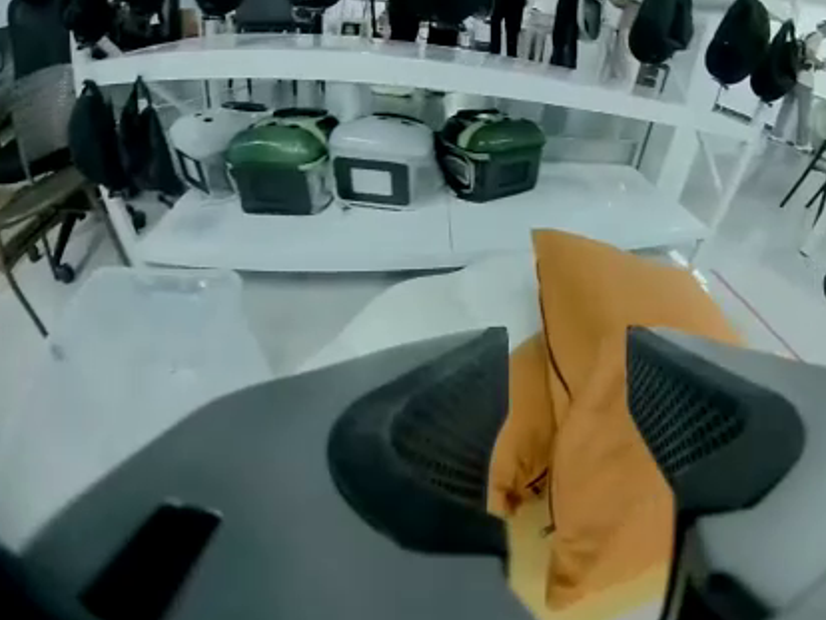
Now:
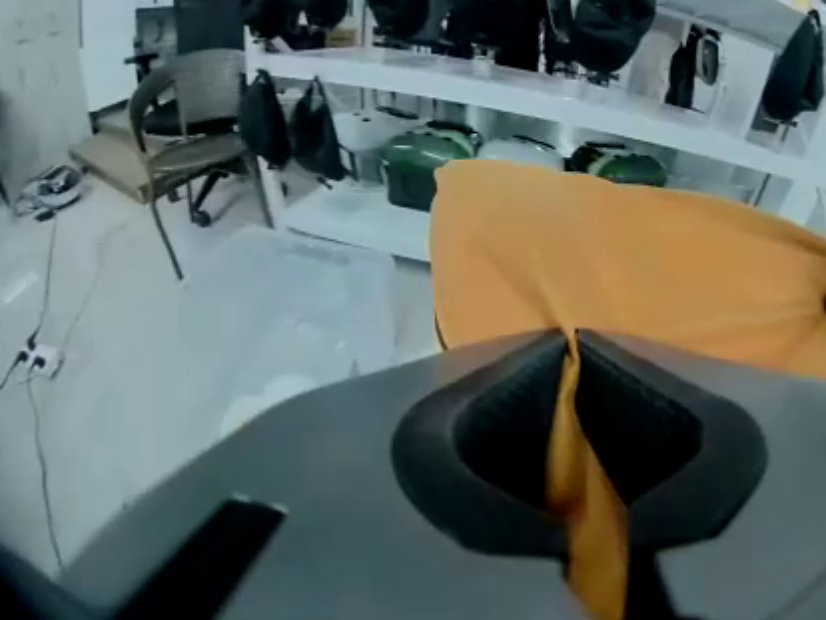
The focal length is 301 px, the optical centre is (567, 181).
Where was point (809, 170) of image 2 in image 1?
[689, 116]
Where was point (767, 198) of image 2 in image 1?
[651, 148]
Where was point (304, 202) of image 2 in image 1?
[157, 229]
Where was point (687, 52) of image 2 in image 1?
[569, 13]
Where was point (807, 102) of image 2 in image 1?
[674, 42]
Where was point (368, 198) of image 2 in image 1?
[221, 211]
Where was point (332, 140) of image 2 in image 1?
[162, 148]
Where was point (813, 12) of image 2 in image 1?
out of view
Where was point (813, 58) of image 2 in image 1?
out of view
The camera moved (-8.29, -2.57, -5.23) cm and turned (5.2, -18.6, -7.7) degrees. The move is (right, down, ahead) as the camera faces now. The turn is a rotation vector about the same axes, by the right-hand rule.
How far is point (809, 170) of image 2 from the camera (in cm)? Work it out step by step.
Match in image 1: (689, 116)
Lens distortion: too large to triangulate
Estimated depth ≈ 72.2 cm
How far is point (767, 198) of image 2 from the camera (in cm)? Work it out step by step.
Match in image 1: (651, 148)
Lens distortion: too large to triangulate
Estimated depth ≈ 136.5 cm
